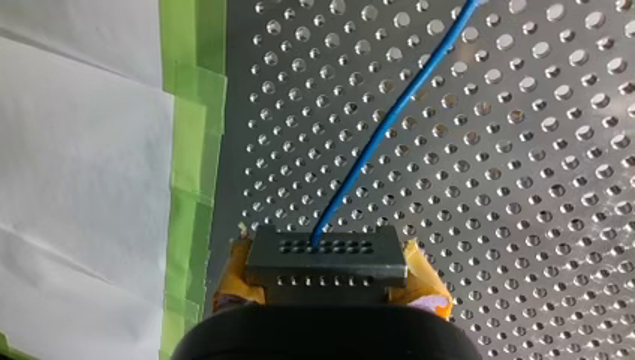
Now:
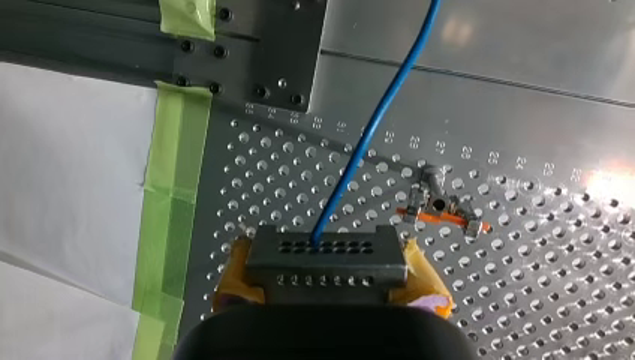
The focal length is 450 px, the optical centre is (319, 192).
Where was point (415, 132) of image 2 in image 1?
out of view
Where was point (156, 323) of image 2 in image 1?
[196, 108]
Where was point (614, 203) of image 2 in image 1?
out of view
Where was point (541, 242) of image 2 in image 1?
out of view
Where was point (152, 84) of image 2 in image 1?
out of view
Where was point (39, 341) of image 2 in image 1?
[67, 137]
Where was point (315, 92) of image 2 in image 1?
out of view
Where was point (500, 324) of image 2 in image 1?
out of view
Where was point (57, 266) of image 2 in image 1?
[65, 39]
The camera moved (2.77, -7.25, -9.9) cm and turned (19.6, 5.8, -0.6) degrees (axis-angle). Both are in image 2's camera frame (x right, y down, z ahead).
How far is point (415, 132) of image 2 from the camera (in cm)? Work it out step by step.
Same point in image 1: out of view, so can't triangulate
Estimated depth: about 35.5 cm
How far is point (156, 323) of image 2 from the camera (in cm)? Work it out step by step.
Same point in image 1: (196, 108)
Lens distortion: small
Without the rotation = (196, 108) rotated by (-19.6, -5.8, 0.6) degrees = (146, 262)
Parallax in y = 262 - 323 = -61 px
Pixels from centre = 262 - 192 = 70 px
Depth = (focal length * move down - pixels from centre * move ahead) / parallax = (450 * (-7.25) - 70 * (-9.9)) / (-61) = (-3262.5 - (-693)) / (-61) = -2569.5 / (-61) = 42.1 cm
